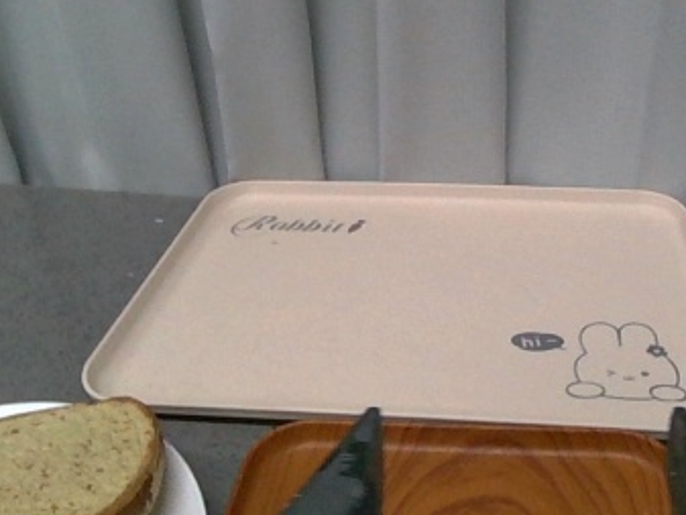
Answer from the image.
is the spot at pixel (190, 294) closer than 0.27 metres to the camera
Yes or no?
no
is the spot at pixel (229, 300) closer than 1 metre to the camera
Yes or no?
yes
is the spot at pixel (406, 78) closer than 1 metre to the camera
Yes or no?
yes
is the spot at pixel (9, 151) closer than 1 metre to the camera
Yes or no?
yes
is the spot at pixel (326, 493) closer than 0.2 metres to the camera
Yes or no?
yes
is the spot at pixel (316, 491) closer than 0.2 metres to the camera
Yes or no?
yes
